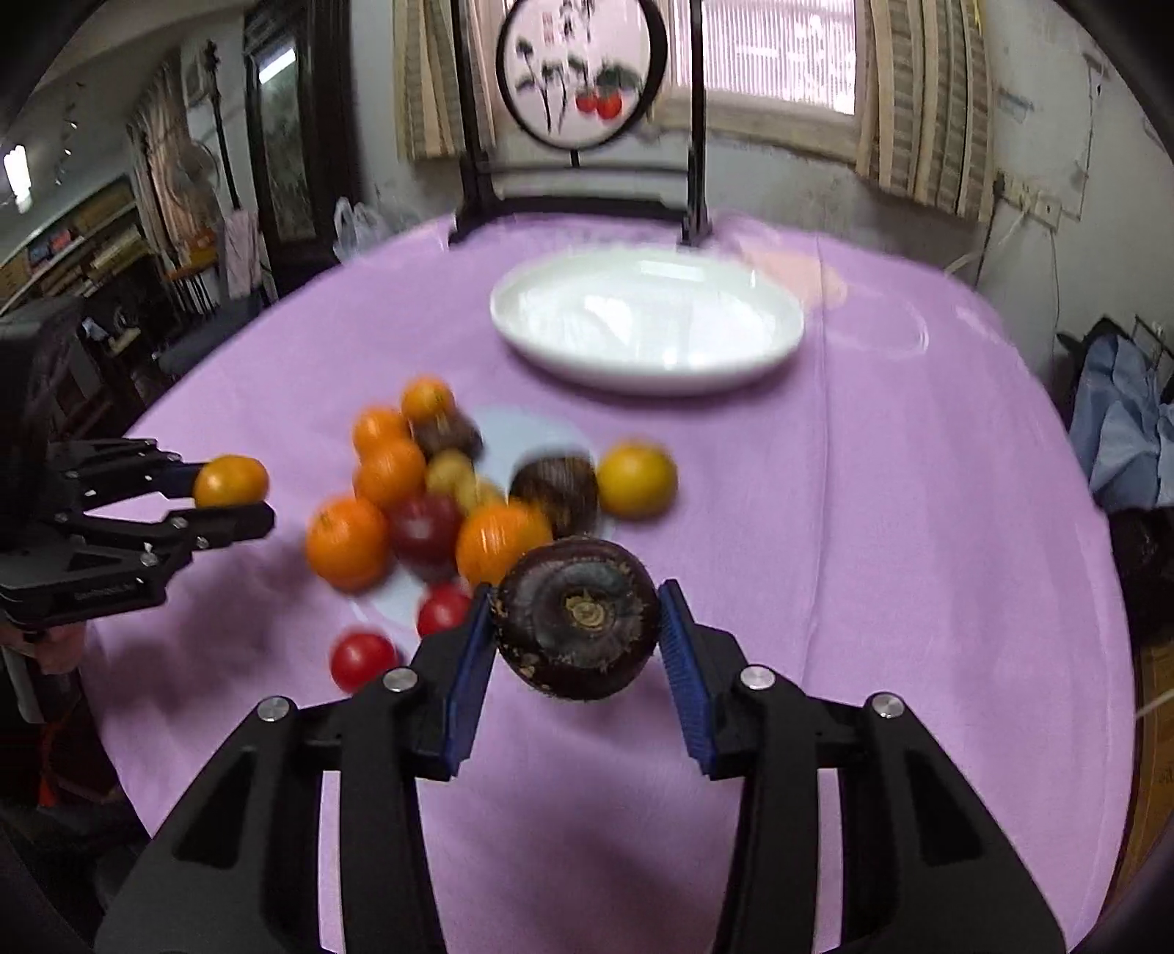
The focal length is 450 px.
(1) Any idea how wide the dark round fruit at (x=577, y=610) is?
Solution: Approx. 1.6 inches.
(2) Looking at this photo, is the white plate or the orange fruit at (x=348, y=534) farther from where the picture was taken?
Solution: The white plate.
(3) The orange fruit at (x=348, y=534) to the dark round fruit at (x=577, y=610), how far?
Solution: Approx. 5.1 inches.
